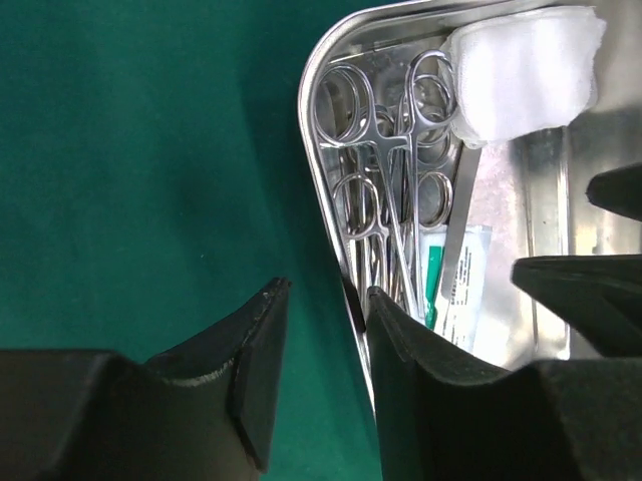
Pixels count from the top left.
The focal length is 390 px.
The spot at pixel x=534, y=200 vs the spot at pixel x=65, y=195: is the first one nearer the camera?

no

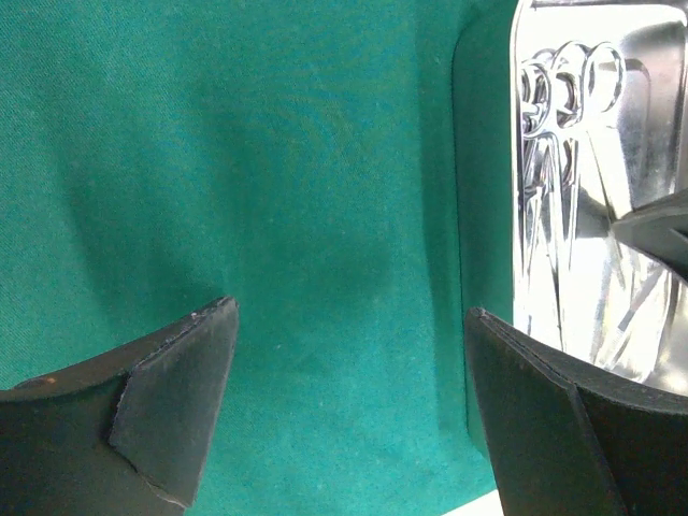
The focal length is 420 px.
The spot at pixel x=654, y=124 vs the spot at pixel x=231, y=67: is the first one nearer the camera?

no

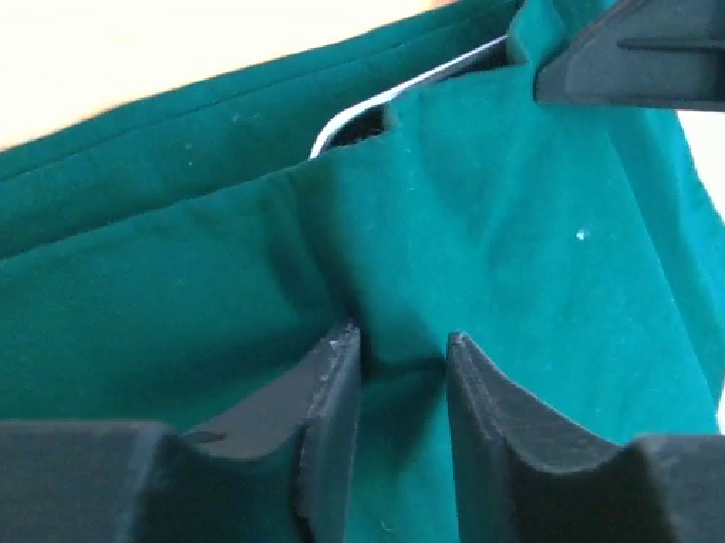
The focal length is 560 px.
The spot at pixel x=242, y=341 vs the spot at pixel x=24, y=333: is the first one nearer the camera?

no

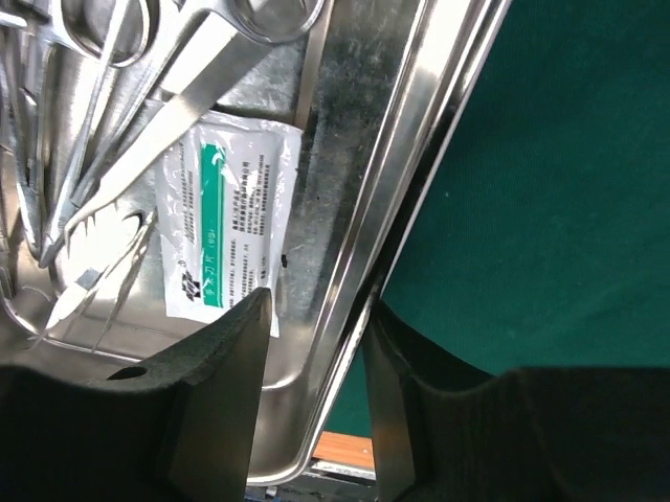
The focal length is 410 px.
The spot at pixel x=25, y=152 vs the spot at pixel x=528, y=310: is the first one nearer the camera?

yes

